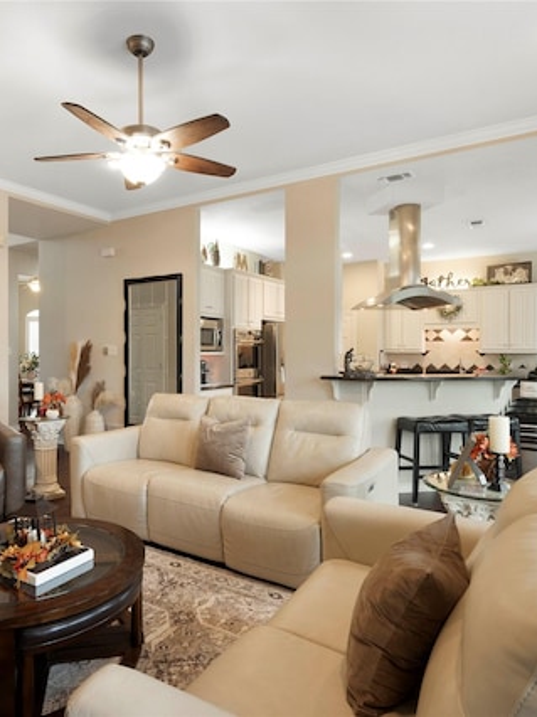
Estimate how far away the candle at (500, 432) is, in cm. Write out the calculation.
Edge pixels: (499, 415), (499, 455)
Physical span: about 19.0 cm
Apparent span = 455 - 415 = 40 px
Focal length: about 490 px
Depth = focal length * physical span / apparent span = 490 * 19.0 / 40 = 232.8 cm
